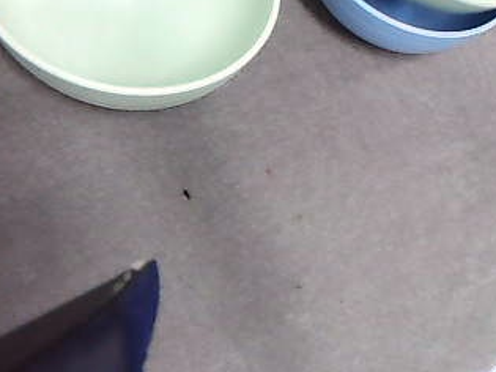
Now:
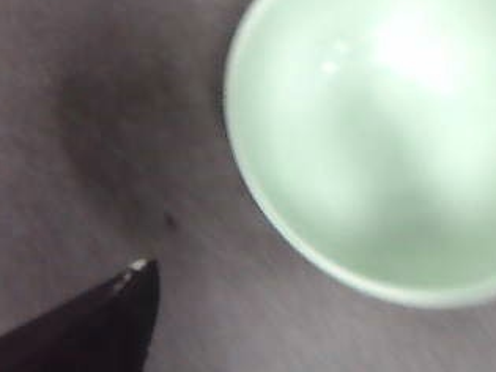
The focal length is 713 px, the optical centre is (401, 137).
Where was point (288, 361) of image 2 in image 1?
[42, 180]
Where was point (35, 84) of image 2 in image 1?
out of view
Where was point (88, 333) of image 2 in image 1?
on the gripper
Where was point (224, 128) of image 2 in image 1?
out of view
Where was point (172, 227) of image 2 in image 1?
out of view
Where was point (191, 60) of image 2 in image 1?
out of view
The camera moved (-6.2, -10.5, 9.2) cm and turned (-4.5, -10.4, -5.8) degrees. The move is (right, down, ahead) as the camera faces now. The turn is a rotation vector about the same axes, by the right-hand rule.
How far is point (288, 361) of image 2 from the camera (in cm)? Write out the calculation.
Match in image 1: (42, 180)
Lens distortion: small
With the camera's turn undone = (42, 180) rotated by (4.5, 10.4, 5.8) degrees = (192, 95)
Parallax in y = 95 − 361 = -266 px
Pixels from centre = 95 − 137 = -42 px
Depth = (focal length × move down − pixels from centre × move ahead) ÷ parallax = (713 × (-10.5) − (-42) × 9.2) ÷ (-266) = (-7486.5 − (-386.4)) ÷ (-266) = -7100.1 ÷ (-266) = 26.7 cm
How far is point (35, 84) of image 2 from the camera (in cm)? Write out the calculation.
Match in image 1: out of view, so can't triangulate
Depth by eye ≈ 28.2 cm
